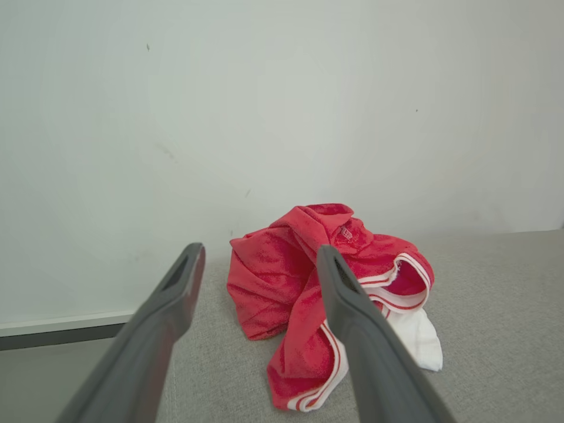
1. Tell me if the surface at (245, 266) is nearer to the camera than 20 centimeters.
no
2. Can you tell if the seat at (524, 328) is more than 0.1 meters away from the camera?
yes
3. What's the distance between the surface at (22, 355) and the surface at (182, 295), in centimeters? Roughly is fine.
74 centimeters
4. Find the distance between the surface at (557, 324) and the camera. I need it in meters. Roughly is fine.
0.28 meters
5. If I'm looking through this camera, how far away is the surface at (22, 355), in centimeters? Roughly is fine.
53 centimeters
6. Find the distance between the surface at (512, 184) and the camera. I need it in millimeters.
869 millimeters
